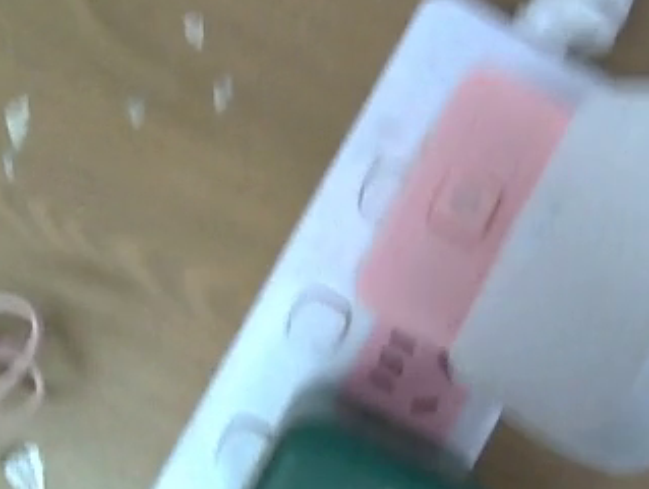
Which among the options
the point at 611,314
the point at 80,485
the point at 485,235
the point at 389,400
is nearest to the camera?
the point at 611,314

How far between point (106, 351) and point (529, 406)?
0.540 ft

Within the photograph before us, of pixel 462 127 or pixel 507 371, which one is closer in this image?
pixel 507 371

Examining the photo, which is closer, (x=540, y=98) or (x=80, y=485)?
(x=540, y=98)

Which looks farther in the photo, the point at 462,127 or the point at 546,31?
the point at 546,31

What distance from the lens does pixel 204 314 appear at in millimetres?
260

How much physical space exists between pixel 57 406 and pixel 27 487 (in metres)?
0.03

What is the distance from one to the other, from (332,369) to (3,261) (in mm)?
112

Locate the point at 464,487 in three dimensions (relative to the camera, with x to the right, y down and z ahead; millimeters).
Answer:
(32, 55, 174)

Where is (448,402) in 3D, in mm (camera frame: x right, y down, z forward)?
(36, 46, 228)

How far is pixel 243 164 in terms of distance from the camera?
26.2 centimetres

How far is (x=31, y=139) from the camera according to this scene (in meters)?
0.27

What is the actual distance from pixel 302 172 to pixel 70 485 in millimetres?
124

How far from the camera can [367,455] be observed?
17.2cm

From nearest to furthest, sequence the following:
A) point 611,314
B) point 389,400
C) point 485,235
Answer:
point 611,314 → point 485,235 → point 389,400

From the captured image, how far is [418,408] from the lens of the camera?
0.23 meters

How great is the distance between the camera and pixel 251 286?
260mm

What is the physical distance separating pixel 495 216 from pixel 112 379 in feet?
0.48

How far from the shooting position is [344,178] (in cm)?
23.1

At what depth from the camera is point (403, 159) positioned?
22.9 cm

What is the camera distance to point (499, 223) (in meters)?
0.17

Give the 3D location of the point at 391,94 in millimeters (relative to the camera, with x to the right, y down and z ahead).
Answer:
(20, -43, 232)
